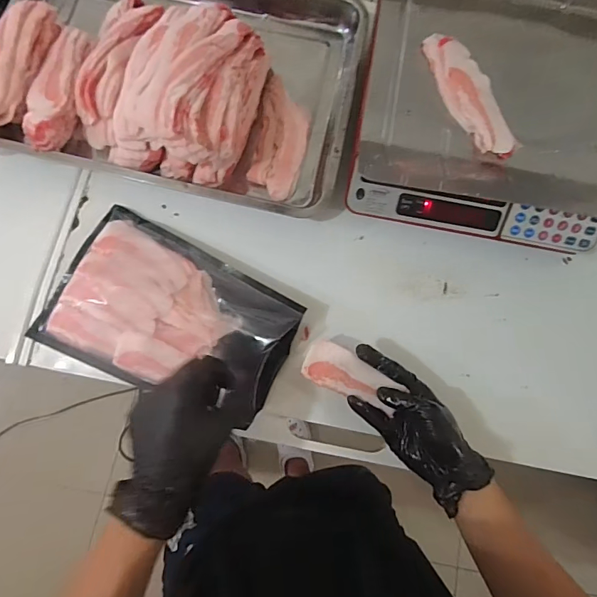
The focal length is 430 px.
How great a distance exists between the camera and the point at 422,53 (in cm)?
51.7

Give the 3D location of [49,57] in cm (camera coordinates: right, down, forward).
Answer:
(-33.1, -32.2, 56.2)

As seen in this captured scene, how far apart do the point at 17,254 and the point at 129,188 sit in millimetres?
168

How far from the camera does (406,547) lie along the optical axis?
0.44 metres

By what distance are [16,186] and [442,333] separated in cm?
60.8

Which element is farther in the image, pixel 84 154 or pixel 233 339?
pixel 84 154

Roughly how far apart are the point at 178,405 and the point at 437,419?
0.27m

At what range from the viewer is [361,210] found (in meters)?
0.56

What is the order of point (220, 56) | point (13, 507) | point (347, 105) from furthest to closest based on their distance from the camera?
point (13, 507), point (347, 105), point (220, 56)

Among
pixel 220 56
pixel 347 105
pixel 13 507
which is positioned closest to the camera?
pixel 220 56

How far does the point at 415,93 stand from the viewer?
1.675 feet

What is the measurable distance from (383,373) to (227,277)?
22.5 centimetres

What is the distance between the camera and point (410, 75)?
51.3 cm

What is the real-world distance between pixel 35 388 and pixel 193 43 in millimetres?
1470

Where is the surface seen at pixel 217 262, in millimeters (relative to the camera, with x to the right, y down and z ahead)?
(-102, -46, 540)

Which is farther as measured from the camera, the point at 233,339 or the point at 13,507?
the point at 13,507

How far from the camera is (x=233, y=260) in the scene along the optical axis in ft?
1.83

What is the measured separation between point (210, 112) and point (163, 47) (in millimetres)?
100

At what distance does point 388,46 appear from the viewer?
0.51m

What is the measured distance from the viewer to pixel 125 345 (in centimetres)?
52.9

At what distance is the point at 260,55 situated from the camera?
554mm

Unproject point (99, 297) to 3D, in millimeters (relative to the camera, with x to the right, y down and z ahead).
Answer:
(-243, -3, 532)
